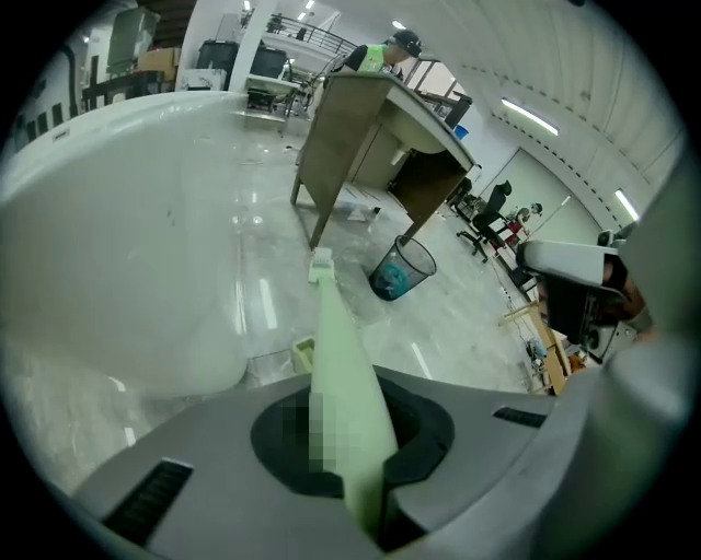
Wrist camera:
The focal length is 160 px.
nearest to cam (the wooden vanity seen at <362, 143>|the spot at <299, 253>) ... the wooden vanity seen at <362, 143>
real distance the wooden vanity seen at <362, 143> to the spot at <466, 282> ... 1.556 meters
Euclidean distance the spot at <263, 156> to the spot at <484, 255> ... 3.290 meters
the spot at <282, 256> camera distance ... 0.710 meters
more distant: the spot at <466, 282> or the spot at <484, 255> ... the spot at <484, 255>
